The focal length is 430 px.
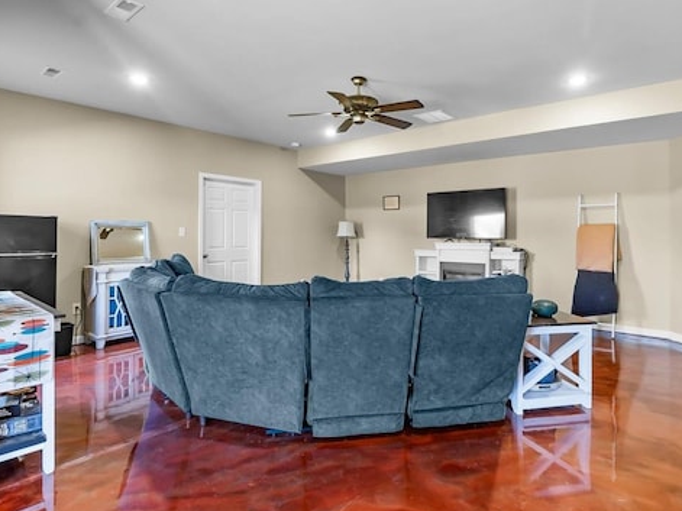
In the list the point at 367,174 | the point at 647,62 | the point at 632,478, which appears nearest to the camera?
the point at 632,478

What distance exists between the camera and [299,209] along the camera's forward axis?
690 cm

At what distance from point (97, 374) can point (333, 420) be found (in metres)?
2.42

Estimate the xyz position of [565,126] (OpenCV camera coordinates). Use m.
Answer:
(2.26, -1.30, 4.02)

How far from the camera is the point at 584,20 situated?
2511mm

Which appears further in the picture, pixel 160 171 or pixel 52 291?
pixel 160 171

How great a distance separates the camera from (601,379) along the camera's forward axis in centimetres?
331

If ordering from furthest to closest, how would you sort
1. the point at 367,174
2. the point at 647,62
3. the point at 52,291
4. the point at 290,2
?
1. the point at 367,174
2. the point at 52,291
3. the point at 647,62
4. the point at 290,2

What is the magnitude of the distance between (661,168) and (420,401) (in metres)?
4.11

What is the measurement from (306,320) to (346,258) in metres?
5.20

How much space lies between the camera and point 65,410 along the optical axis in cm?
309

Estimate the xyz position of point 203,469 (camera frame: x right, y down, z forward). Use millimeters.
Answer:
(-661, 1050, 2250)

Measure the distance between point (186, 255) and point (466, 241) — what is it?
3.76 meters

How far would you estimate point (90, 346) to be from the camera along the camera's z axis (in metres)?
4.81

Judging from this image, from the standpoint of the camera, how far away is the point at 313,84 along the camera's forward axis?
12.6ft

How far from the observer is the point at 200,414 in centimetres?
273

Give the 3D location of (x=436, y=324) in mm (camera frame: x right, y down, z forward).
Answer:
(539, 383, 2348)

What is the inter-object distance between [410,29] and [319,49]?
0.72 m

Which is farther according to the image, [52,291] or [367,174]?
[367,174]

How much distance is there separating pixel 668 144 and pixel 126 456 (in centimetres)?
560

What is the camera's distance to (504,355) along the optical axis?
8.13ft

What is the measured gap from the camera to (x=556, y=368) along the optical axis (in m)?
2.73

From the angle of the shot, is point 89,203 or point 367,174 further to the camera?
point 367,174
